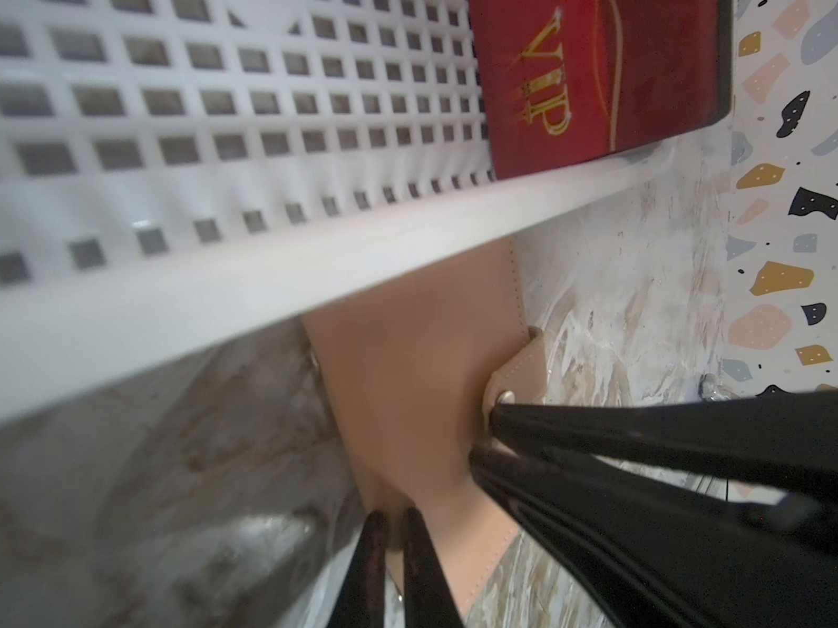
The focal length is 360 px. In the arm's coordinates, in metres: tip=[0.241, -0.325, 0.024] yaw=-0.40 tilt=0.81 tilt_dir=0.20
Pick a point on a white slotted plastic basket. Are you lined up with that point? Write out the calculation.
White slotted plastic basket: pixel (165, 169)
Spot straight below the gripper: (372, 514)
Offset right in the image ≈ -0.049 m
Offset up in the image ≈ 0.079 m
Image right, in the arm's axes = (cos(yaw), sin(yaw)) = (cos(-0.40), sin(-0.40)) = (0.921, -0.389)
Image up, in the arm's axes = (-sin(yaw), cos(yaw)) = (0.389, 0.921)
Move = offset right × image right + offset up × image up = -0.049 × (0.921, -0.389) + 0.079 × (0.389, 0.921) = (-0.014, 0.092) m
New position = tip + move = (0.241, -0.325) + (-0.014, 0.092) = (0.227, -0.233) m
Length of the move = √((-0.014)² + 0.092²) = 0.093 m
Lined up (within 0.02 m)? 0.093 ≥ 0.02, so no
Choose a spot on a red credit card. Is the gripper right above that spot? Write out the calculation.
Red credit card: pixel (605, 75)
Spot straight below the gripper: (372, 514)
Offset right in the image ≈ 0.048 m
Offset up in the image ≈ 0.115 m
Image right, in the arm's axes = (cos(yaw), sin(yaw)) = (cos(-0.40), sin(-0.40)) = (0.921, -0.389)
Image up, in the arm's axes = (-sin(yaw), cos(yaw)) = (0.389, 0.921)
Move = offset right × image right + offset up × image up = 0.048 × (0.921, -0.389) + 0.115 × (0.389, 0.921) = (0.089, 0.087) m
New position = tip + move = (0.241, -0.325) + (0.089, 0.087) = (0.330, -0.238) m
Length of the move = √(0.089² + 0.087²) = 0.124 m
Lined up (within 0.02 m)? 0.124 ≥ 0.02, so no
